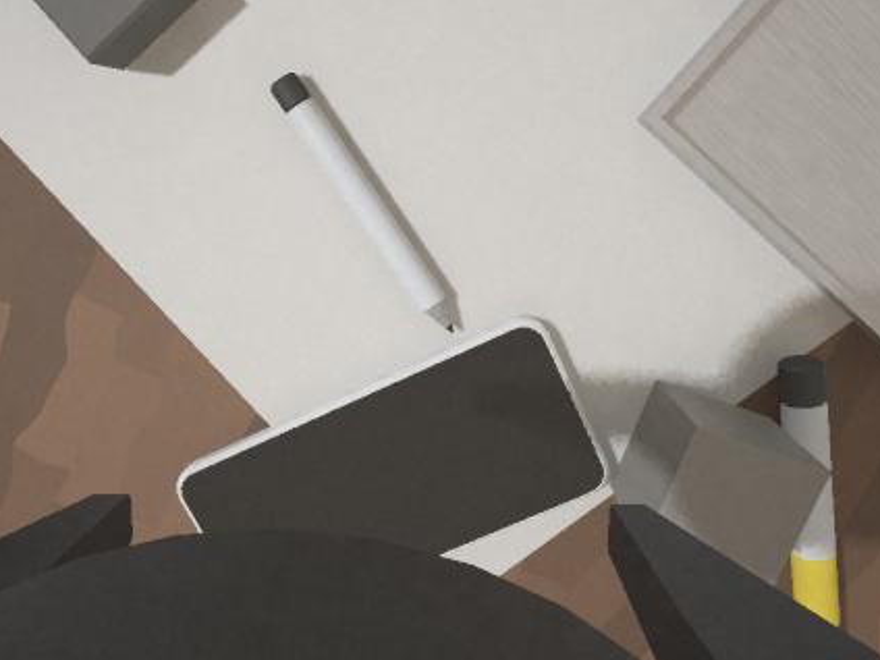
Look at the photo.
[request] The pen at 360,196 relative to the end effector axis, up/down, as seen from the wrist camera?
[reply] The up/down offset of the pen at 360,196 from the tool axis, in the gripper's frame, is 5.9 centimetres up.
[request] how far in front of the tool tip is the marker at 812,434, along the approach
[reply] Measured along the approach axis, the fingertips are short of the marker at 812,434 by 9.9 centimetres.
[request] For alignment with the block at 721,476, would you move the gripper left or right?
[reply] In this image, the block at 721,476 sits on the gripper's right.
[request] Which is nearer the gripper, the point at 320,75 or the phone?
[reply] Comparing distances from the fingertips to the phone and to the point at 320,75, the shorter one belongs to the phone.
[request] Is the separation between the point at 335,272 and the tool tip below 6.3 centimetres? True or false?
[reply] False.
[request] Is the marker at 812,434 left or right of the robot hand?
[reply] To reach the marker at 812,434, the hand has to go right.
